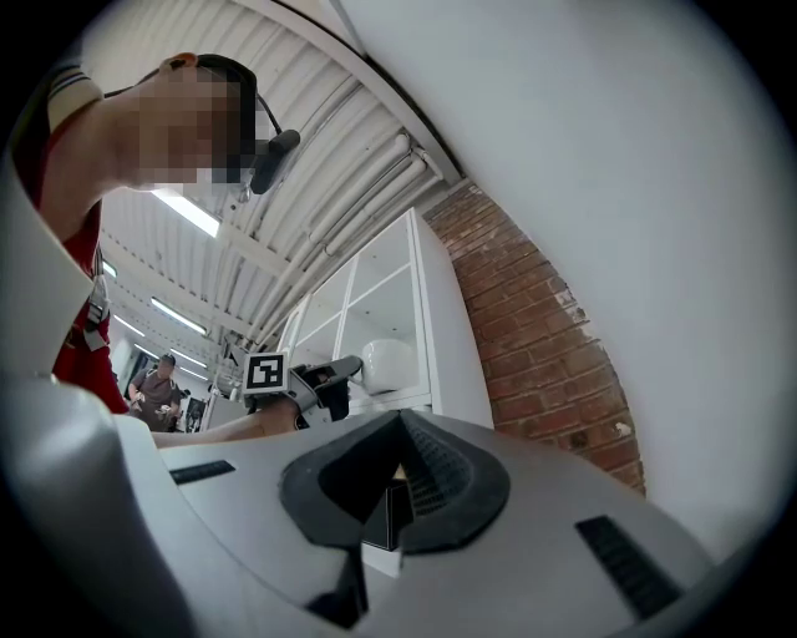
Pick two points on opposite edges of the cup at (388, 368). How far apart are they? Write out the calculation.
Physical span ≈ 9.5 cm
Edge pixels: (387, 338), (390, 391)
Apparent span = √((390 − 387)² + (391 − 338)²) = 53 px
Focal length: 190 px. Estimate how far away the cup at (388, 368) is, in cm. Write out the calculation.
Distance = focal length × physical span ÷ apparent span = 190 × 9.5 ÷ 53 = 34.1 cm
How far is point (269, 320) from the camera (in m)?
2.294
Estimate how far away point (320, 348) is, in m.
0.810
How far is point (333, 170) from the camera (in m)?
1.290
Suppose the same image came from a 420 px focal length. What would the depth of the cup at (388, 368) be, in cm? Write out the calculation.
Distance = focal length × physical span ÷ apparent span = 420 × 9.5 ÷ 53 = 75.3 cm
